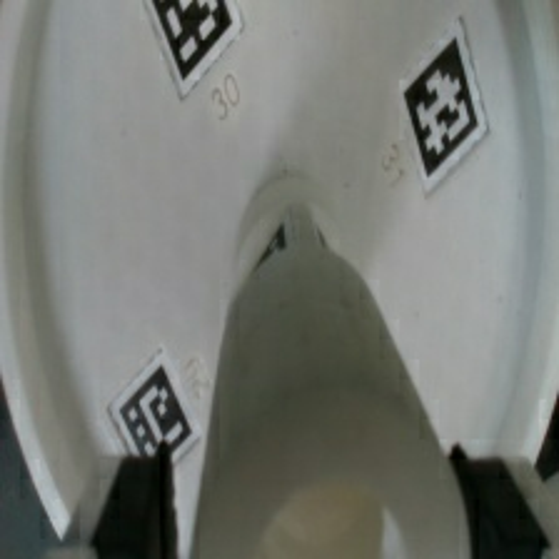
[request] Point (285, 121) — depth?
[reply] 137 millimetres
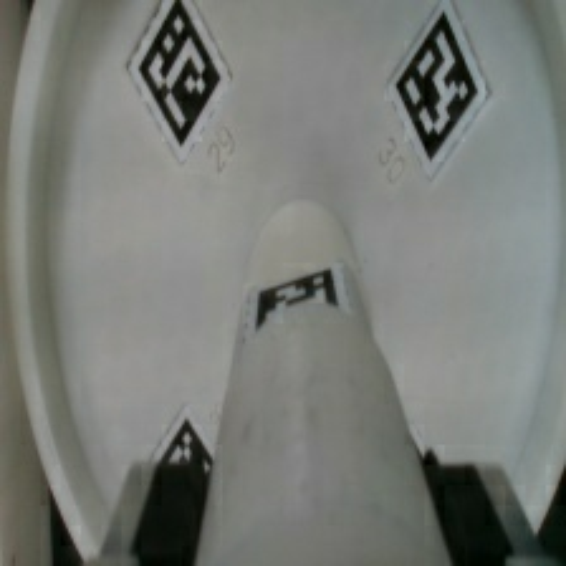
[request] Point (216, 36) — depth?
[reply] 133 millimetres
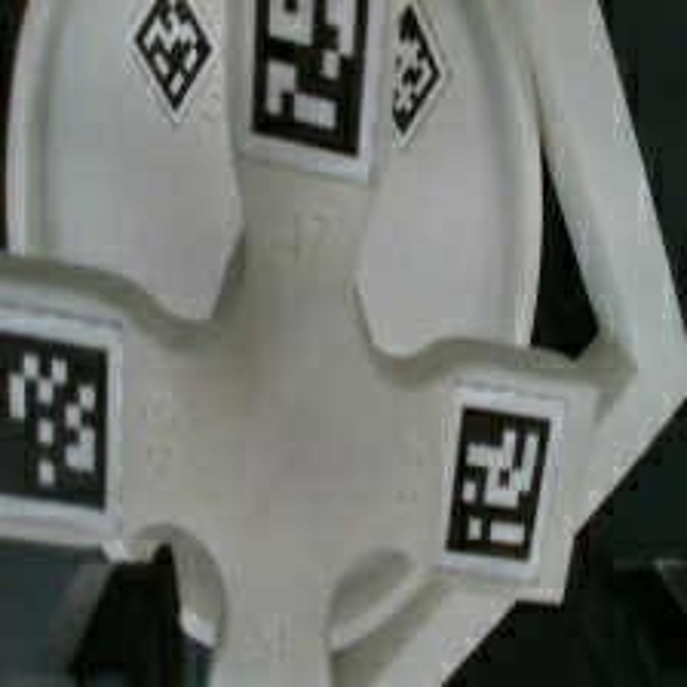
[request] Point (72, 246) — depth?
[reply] 189 millimetres
